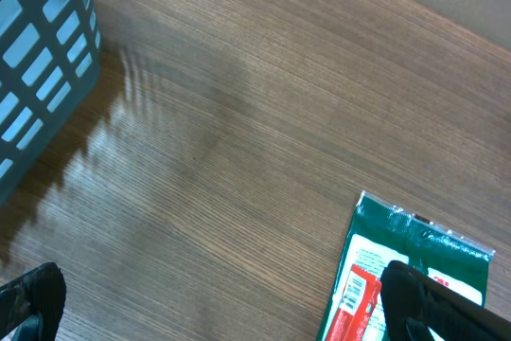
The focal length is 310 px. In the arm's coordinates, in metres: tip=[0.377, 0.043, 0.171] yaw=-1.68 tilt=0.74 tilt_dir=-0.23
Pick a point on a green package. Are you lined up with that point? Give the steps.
Green package: at (391, 235)
Spot straight below the gripper: (201, 267)
Offset right in the picture ≈ 0.182 m
Offset up in the picture ≈ 0.030 m
Picture right, in the arm's axes = (cos(yaw), sin(yaw)) = (cos(-1.68), sin(-1.68)) = (-0.109, -0.994)
Picture up, in the arm's axes = (-sin(yaw), cos(yaw)) = (0.994, -0.109)
Move = offset right × picture right + offset up × picture up = 0.182 × (-0.109, -0.994) + 0.030 × (0.994, -0.109) = (0.010, -0.184) m
Goal = tip + move = (0.377, 0.043) + (0.010, -0.184) = (0.387, -0.141) m
Length of the move = √(0.010² + (-0.184)²) = 0.184 m
Lined up (within 0.02 m)? 0.184 ≥ 0.02, so no
